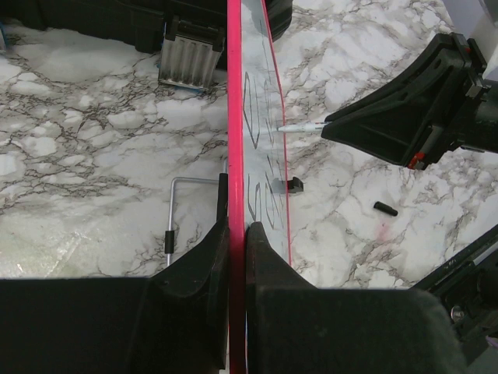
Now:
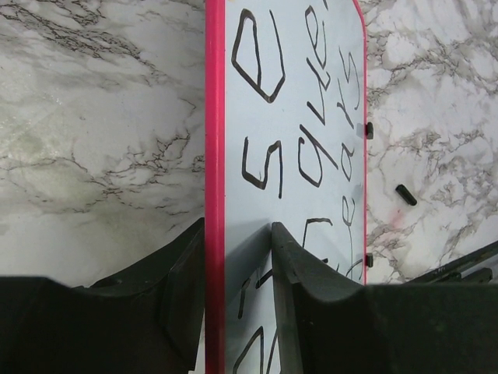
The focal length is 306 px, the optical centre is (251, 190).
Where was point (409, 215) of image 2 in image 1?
[396, 225]
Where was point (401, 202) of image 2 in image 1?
[383, 216]
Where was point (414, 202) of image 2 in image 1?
[395, 213]
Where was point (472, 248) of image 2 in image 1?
[478, 233]
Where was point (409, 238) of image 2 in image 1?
[402, 245]
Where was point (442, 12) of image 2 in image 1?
[371, 44]
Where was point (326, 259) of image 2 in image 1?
hidden
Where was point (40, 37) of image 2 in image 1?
[60, 196]
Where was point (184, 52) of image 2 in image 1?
[158, 167]
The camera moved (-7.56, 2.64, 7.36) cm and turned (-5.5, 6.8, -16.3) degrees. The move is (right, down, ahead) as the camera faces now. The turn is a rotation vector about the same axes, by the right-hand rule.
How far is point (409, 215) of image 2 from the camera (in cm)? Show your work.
Match in image 1: (396, 225)
Lens distortion: small
Corrected for the turn = (396, 225) rotated by (5.5, -6.8, 16.3) degrees = (342, 227)
Disparity in x = 342 − 409 = -67 px
Pixels from centre = 342 − 251 = 91 px
Depth = (focal length × move right − pixels from centre × move ahead) ÷ disparity = (306 × (-7.56) − 91 × 7.36) ÷ (-67) = (-2313.36 − 669.76) ÷ (-67) = -2983.12 ÷ (-67) = 44.5 cm
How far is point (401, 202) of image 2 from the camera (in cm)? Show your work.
Match in image 1: (383, 216)
Lens distortion: small
Corrected for the turn = (383, 216) rotated by (5.5, -6.8, 16.3) degrees = (334, 216)
Disparity in x = 334 − 401 = -67 px
Pixels from centre = 334 − 251 = 83 px
Depth = (focal length × move right − pixels from centre × move ahead) ÷ disparity = (306 × (-7.56) − 83 × 7.36) ÷ (-67) = (-2313.36 − 610.88) ÷ (-67) = -2924.24 ÷ (-67) = 43.6 cm
